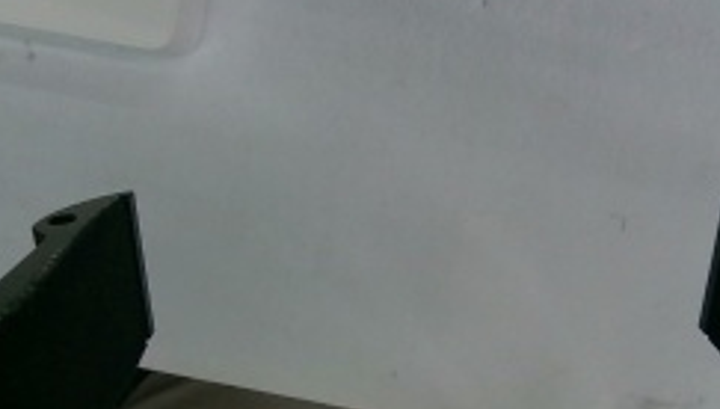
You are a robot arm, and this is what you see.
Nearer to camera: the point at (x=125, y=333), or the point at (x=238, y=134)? the point at (x=125, y=333)
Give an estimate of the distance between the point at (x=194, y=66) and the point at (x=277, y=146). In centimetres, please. approx. 4.3 centimeters
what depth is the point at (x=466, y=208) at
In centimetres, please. approx. 24.6 centimeters
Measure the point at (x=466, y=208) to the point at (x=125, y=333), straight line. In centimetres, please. approx. 17.0 centimeters
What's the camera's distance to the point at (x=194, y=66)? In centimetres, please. approx. 24.2 centimeters
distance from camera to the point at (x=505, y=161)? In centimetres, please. approx. 24.2 centimeters
